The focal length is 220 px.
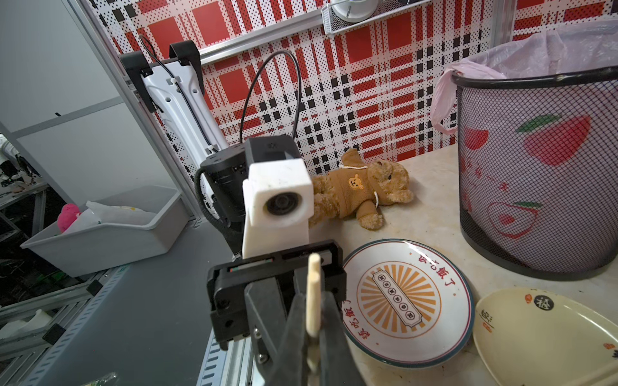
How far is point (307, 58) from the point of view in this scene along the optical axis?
600 millimetres

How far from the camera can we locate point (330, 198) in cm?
51.3

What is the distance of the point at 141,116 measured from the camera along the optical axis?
0.602 meters

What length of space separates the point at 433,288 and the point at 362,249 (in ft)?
0.422

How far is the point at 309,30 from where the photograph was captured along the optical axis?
22.48 inches

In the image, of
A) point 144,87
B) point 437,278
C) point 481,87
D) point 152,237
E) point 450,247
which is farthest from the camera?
point 152,237

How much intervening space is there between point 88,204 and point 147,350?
1.242ft

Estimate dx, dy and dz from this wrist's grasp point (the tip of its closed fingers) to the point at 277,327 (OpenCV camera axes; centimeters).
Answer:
(-1.9, 2.0, 2.3)

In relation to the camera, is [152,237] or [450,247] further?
[152,237]

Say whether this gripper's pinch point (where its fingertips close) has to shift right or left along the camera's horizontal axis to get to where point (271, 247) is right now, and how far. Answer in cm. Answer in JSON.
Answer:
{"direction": "left", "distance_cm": 3.2}

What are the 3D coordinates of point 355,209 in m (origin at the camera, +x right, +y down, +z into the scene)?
(0.105, 0.042, 0.513)

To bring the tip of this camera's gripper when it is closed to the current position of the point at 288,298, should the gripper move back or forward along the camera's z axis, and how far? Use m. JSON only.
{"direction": "forward", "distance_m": 0.052}

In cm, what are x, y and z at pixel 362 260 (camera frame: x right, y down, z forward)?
(9.9, 12.4, 41.2)

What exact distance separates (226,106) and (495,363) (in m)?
0.729

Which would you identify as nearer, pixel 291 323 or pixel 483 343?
pixel 291 323

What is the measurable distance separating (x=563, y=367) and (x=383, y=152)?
60.0cm

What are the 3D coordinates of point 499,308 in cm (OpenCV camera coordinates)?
(25.6, 15.1, 29.5)

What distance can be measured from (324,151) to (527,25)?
62.2 cm

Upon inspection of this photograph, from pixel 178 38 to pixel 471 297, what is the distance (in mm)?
790

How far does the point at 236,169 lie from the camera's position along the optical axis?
0.202 meters

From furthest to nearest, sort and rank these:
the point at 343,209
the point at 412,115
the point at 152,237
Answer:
the point at 412,115
the point at 152,237
the point at 343,209

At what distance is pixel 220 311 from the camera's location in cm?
14.8

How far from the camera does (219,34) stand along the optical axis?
555 millimetres

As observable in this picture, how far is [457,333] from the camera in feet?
0.904

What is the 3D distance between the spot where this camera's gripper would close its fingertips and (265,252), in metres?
0.085

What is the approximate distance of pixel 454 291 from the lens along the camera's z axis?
1.053ft

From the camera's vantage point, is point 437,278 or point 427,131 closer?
point 437,278
